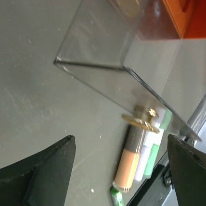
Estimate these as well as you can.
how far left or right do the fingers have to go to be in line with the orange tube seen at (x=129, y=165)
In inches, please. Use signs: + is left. -0.6
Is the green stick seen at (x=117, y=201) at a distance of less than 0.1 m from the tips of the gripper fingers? No.
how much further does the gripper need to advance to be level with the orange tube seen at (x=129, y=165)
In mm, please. 63
